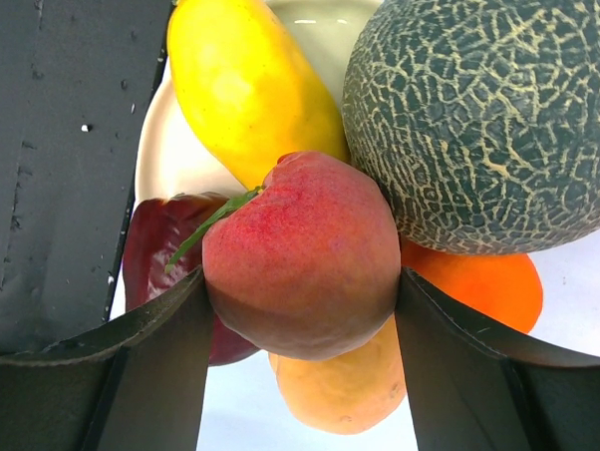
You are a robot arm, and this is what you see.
the surface at [527, 195] camera depth - 11.6 cm
3D dist the surface at [242, 332] to the surface at [224, 65] - 10.5 cm
farther from viewpoint the surface at [386, 212] vs the surface at [480, 112] - the surface at [386, 212]
less depth (the surface at [505, 156] vs the surface at [374, 175]) - the surface at [505, 156]
the surface at [224, 65] vs the surface at [242, 332] farther - the surface at [224, 65]
dist the surface at [386, 212] to the surface at [505, 156] - 4.0 cm
